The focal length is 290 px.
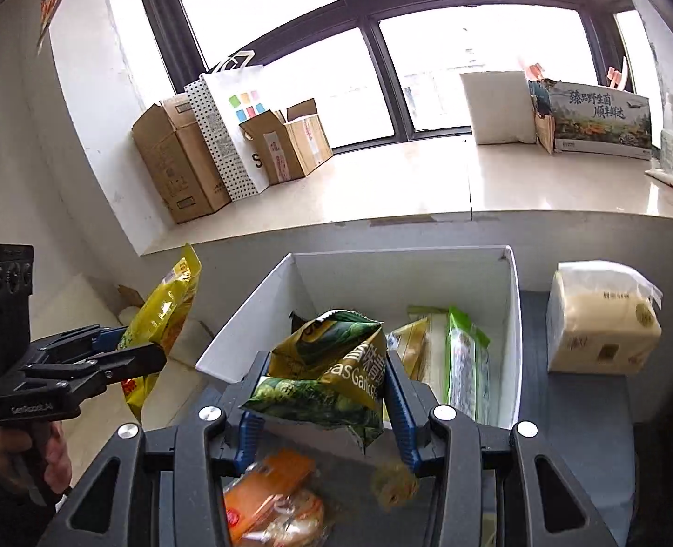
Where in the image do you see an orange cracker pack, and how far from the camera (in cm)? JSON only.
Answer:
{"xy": [265, 489], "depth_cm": 20.6}

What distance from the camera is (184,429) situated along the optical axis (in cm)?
6.4

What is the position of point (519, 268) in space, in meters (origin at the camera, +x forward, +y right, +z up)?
(0.337, 0.252, 0.009)

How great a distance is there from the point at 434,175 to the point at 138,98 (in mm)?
999

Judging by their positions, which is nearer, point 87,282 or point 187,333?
point 187,333

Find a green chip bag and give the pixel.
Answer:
(326, 373)

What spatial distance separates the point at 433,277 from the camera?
0.318 metres

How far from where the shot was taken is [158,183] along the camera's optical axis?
78.3cm

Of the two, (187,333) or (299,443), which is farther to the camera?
(187,333)

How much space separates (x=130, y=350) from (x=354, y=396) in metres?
0.137

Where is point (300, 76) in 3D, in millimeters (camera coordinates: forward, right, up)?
(802, -115, 676)

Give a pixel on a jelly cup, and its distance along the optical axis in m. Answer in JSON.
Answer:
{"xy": [395, 485], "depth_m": 0.189}

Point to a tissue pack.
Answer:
(605, 327)

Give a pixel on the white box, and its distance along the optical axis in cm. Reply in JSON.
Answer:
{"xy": [246, 322], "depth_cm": 32.5}

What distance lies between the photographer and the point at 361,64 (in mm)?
718

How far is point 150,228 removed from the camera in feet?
2.609

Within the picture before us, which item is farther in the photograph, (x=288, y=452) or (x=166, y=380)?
(x=166, y=380)

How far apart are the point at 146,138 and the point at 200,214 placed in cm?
32.4

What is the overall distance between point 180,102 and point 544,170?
90.4cm

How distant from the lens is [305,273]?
0.404m

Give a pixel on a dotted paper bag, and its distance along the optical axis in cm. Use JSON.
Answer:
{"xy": [228, 126], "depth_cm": 66.7}

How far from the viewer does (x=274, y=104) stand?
0.845m

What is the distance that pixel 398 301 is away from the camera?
0.361m
